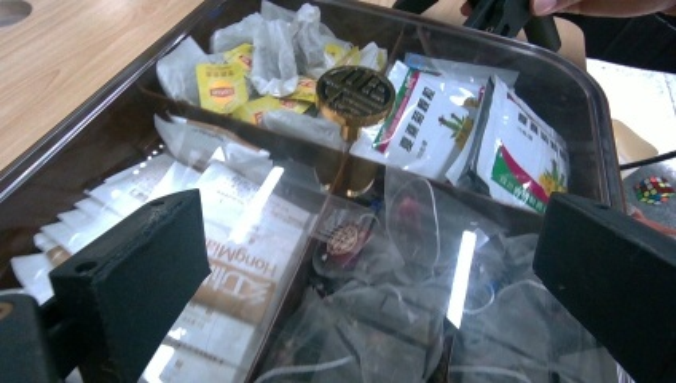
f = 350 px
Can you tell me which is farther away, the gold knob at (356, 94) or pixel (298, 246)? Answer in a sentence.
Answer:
Checking the gold knob at (356, 94) against pixel (298, 246), the farther from the camera turns out to be pixel (298, 246).
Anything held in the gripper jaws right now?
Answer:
No, the two black jaws are open with nothing gripped between them.
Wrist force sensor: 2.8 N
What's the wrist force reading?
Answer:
2.8 N
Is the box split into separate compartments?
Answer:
Yes, it is
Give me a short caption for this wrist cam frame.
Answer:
Divided box of tea bags and sachets
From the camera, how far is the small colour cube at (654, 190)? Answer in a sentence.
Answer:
The photo places the small colour cube at (654, 190) at a depth of 87.2cm.
